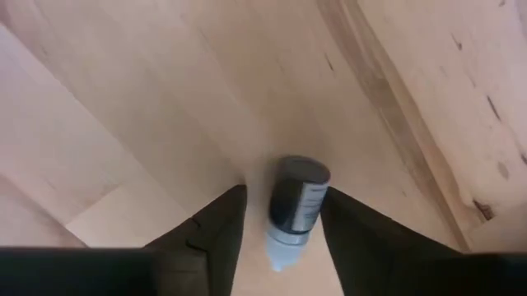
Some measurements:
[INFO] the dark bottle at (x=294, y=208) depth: 94 millimeters.
